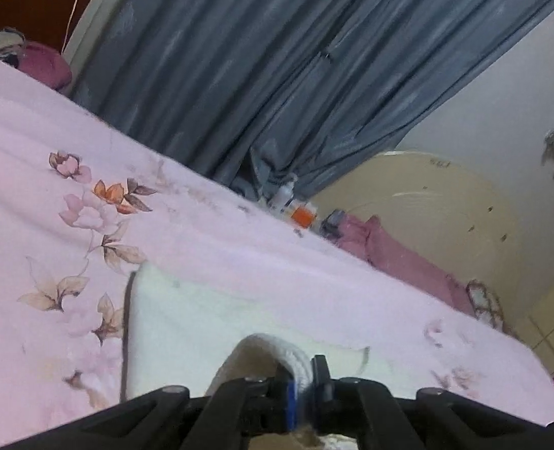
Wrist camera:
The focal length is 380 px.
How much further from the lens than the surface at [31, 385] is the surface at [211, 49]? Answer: approximately 1.20 meters
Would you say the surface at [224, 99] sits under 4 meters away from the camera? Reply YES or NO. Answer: YES
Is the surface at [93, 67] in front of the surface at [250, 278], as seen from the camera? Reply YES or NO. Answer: NO
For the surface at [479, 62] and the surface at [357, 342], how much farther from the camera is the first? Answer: approximately 1.03 meters
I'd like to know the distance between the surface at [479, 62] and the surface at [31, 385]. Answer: approximately 1.91 meters
